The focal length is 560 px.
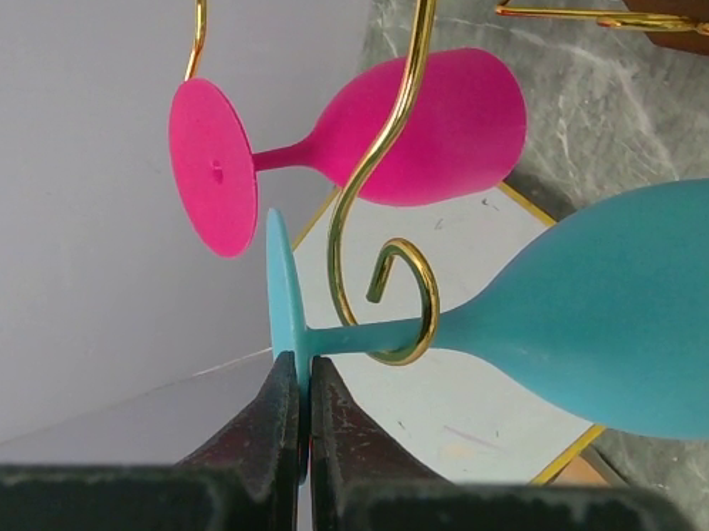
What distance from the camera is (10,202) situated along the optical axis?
45.9 centimetres

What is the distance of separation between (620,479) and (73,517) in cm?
46.5

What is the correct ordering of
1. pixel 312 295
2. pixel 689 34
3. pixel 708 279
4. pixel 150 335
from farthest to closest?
pixel 150 335
pixel 312 295
pixel 689 34
pixel 708 279

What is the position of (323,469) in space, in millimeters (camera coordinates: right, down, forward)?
(-4, 29, 78)

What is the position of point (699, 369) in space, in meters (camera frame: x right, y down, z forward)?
(0.083, 0.025, 0.139)

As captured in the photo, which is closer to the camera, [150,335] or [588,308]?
[588,308]

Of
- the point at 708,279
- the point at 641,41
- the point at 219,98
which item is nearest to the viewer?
the point at 708,279

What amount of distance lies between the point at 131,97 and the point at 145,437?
1.309 ft

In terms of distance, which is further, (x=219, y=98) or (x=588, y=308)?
(x=219, y=98)

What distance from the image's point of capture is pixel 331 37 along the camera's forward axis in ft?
1.774

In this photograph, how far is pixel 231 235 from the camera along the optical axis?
0.238m

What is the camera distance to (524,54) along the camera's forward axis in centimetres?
41.6

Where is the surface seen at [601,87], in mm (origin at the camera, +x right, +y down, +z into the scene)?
(158, -114, 375)

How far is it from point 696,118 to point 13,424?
69.3cm

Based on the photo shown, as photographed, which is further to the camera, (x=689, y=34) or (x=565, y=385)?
(x=689, y=34)

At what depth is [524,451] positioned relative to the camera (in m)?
0.365

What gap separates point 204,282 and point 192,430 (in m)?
0.187

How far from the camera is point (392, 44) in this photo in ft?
1.736

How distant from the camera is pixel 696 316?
0.139 metres

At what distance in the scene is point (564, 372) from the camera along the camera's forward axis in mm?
151

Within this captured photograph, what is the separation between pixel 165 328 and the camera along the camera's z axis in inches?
25.69

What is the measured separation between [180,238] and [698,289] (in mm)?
524
